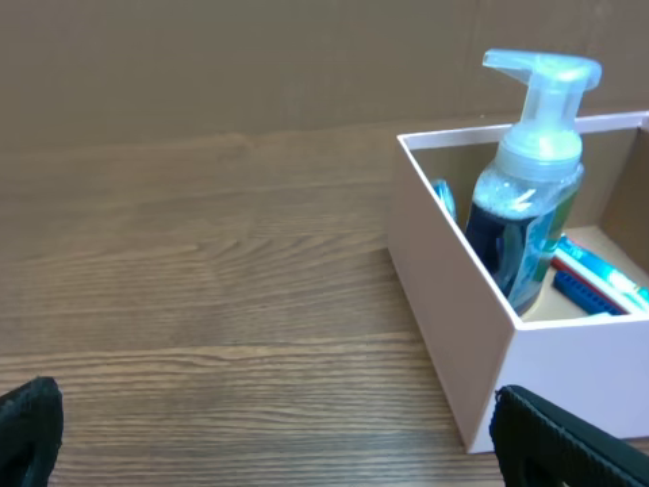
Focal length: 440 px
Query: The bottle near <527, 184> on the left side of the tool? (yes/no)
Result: no
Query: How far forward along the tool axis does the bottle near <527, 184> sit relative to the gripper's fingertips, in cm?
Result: 16.3 centimeters
